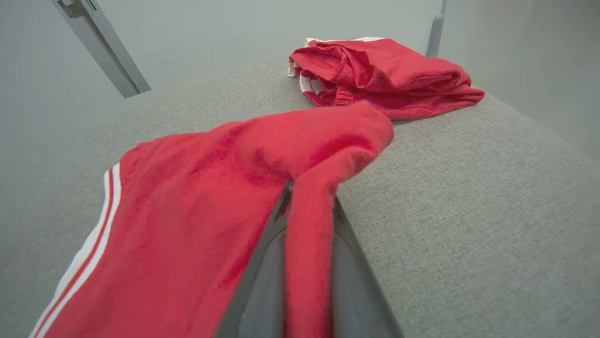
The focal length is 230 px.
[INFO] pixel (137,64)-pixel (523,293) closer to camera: pixel (523,293)
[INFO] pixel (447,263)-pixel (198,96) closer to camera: pixel (447,263)
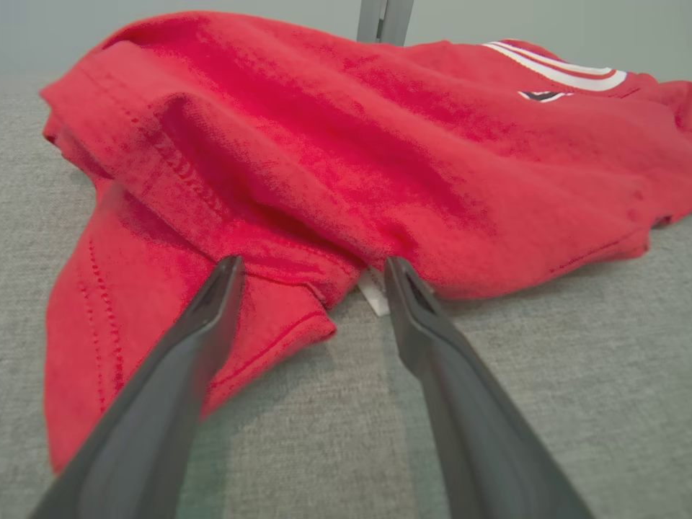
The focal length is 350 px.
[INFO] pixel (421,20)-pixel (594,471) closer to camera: pixel (594,471)
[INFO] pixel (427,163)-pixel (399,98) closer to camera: pixel (427,163)
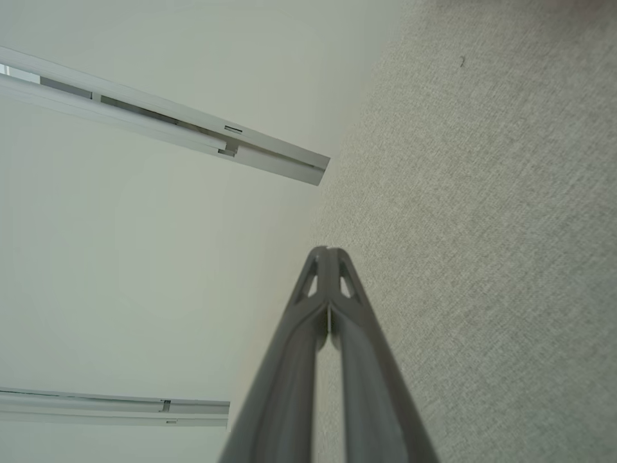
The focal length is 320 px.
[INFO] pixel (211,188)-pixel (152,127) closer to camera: pixel (152,127)
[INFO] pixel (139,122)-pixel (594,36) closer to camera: pixel (594,36)
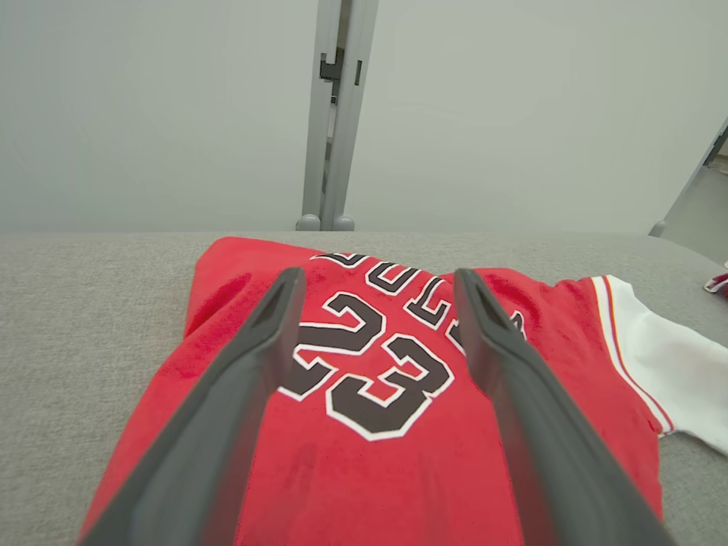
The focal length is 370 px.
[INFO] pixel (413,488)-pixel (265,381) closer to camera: pixel (265,381)
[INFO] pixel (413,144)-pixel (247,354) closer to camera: pixel (247,354)
